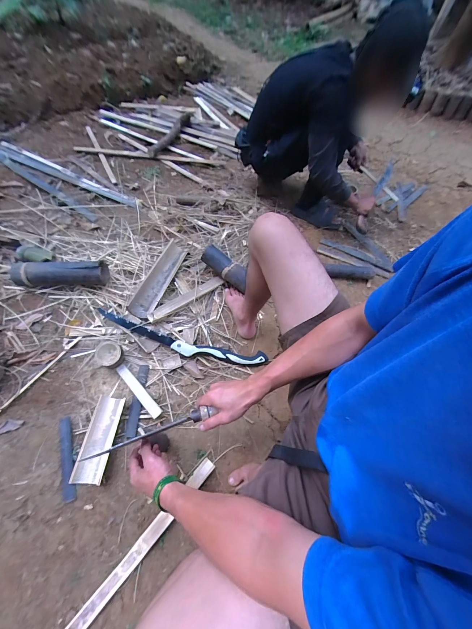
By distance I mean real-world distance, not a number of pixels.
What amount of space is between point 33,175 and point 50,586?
1.71 metres

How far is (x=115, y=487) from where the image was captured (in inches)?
25.45

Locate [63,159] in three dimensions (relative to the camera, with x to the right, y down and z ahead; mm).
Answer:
(-992, -894, 1411)

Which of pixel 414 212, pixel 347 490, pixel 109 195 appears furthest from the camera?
pixel 414 212

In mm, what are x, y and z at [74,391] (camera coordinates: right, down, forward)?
(-497, 238, 756)

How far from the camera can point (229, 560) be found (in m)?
0.28

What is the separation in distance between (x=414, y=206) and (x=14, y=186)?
222.7 cm

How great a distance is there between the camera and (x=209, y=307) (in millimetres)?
978

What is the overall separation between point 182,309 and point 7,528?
0.71 metres

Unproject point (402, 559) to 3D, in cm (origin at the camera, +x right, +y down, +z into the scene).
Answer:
(13.5, 19.9, 19.9)

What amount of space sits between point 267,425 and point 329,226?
104.7cm

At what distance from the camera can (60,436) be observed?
2.260ft

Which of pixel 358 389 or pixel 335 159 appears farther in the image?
pixel 335 159

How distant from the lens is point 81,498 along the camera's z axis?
618 millimetres

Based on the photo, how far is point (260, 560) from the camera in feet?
0.85

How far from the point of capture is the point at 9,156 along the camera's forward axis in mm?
1365

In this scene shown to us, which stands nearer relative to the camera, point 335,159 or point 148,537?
point 148,537

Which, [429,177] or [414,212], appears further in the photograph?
[429,177]

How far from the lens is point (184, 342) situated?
854 mm

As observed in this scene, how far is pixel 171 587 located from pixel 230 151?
2059 millimetres

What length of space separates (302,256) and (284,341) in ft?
0.63

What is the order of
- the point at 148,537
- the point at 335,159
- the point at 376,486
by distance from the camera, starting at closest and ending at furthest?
the point at 376,486
the point at 148,537
the point at 335,159

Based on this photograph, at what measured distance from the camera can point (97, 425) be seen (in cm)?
69.9
